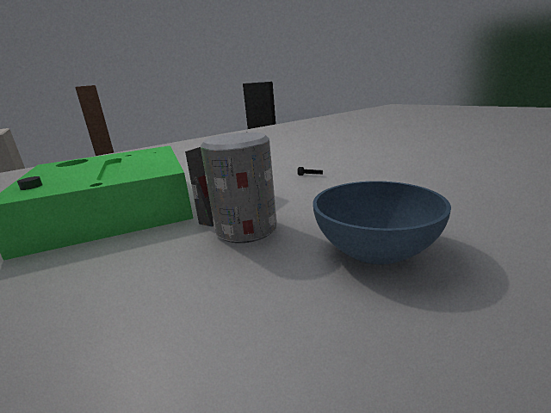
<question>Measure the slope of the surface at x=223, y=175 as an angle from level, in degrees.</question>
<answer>Approx. 90 degrees</answer>
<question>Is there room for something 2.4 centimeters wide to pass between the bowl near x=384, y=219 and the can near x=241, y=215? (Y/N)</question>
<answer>Y</answer>
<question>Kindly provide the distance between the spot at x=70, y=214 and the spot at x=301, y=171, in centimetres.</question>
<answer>Approx. 35.2 centimeters</answer>
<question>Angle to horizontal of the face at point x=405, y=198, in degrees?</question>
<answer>Approx. 73 degrees</answer>
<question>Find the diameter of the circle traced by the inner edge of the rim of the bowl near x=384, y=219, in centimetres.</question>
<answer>Approx. 11.5 centimeters</answer>
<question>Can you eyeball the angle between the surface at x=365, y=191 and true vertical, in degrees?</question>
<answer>Approx. 12 degrees</answer>
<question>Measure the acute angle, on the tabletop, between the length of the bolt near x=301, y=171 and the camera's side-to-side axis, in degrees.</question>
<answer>Approx. 26 degrees</answer>
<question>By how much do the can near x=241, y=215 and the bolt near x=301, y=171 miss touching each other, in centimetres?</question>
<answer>Approx. 17.7 centimeters</answer>
